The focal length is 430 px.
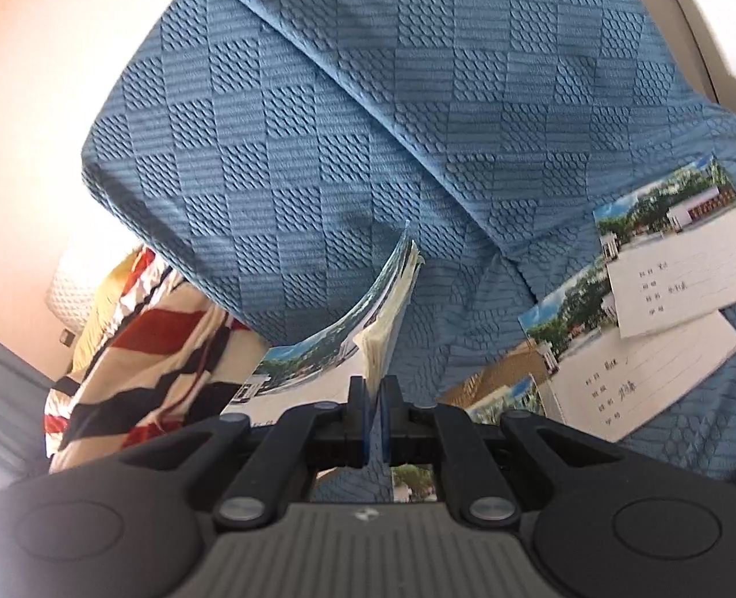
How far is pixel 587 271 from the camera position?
1.472 feet

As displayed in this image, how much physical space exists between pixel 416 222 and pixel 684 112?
1.296ft

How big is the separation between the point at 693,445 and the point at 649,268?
0.200 m

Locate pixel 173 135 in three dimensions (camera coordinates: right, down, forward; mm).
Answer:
(-239, -200, 461)

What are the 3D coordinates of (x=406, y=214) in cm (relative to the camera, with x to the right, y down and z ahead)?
(4.7, -10.4, 51.9)

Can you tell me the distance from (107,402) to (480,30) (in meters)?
0.737

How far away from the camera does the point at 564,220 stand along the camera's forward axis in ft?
1.698

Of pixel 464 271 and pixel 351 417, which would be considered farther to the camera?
pixel 464 271

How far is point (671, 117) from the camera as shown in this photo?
409 mm

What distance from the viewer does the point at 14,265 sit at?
1.489 meters

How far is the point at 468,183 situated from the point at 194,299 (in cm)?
49.6

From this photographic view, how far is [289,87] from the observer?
0.440 meters

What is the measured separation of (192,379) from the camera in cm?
58.7

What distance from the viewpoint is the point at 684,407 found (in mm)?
275

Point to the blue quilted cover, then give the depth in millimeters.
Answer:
(420,130), 467 millimeters

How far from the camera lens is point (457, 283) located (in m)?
0.569

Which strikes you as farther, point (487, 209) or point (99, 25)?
point (99, 25)

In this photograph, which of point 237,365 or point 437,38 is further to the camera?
point 237,365
